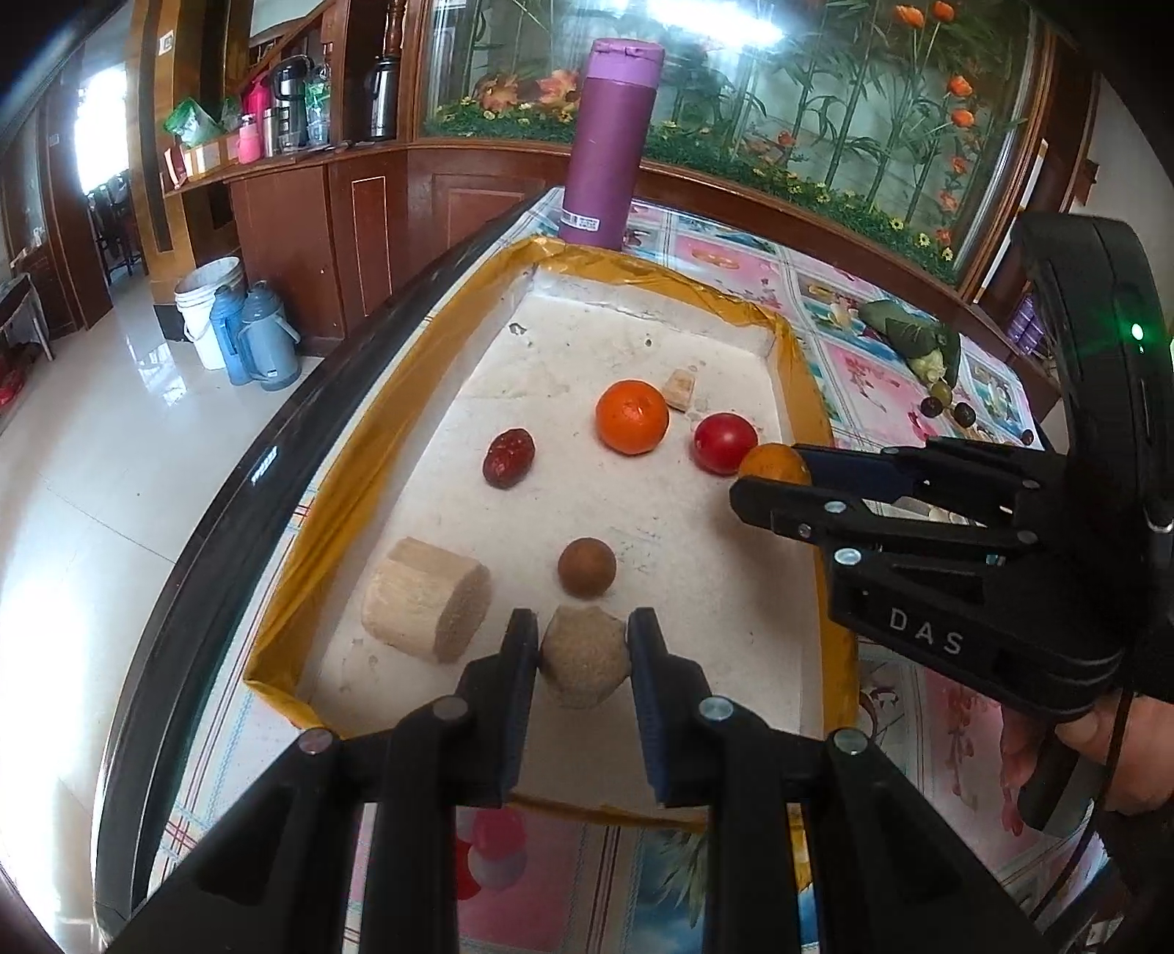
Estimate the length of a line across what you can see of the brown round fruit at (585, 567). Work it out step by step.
Actual span: about 2.1 cm
Opposite edges: (558, 567), (615, 567)
Span in the image = 615 - 558 = 57 px
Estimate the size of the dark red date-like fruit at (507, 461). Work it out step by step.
Actual span: about 2.8 cm
Opposite edges: (499, 488), (519, 428)
Span in the image = sqrt((519 - 499)^2 + (488 - 428)^2) = 63 px
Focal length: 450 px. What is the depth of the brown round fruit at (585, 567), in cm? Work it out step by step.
Distance from the camera = focal length * actual span / span in the image = 450 * 2.1 / 57 = 16.6 cm
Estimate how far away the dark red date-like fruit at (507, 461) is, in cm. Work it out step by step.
Distance from the camera = focal length * actual span / span in the image = 450 * 2.8 / 63 = 20.0 cm
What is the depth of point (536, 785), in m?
0.124
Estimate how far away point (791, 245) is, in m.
1.018
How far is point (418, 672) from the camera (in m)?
0.140
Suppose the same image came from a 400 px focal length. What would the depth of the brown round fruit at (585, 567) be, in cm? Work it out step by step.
Distance from the camera = focal length * actual span / span in the image = 400 * 2.1 / 57 = 14.7 cm
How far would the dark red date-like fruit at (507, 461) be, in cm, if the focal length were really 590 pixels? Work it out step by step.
Distance from the camera = focal length * actual span / span in the image = 590 * 2.8 / 63 = 26.2 cm
